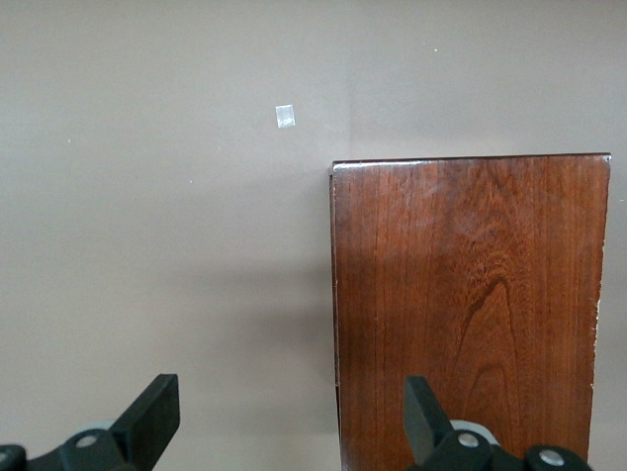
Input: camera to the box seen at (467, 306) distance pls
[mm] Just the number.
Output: 366
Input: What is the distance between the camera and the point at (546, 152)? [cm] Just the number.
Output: 55.1
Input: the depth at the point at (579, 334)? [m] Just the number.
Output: 0.370
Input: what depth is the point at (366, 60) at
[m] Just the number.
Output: 0.536
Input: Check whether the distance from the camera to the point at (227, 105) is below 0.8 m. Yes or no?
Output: yes
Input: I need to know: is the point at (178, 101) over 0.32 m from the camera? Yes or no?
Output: yes
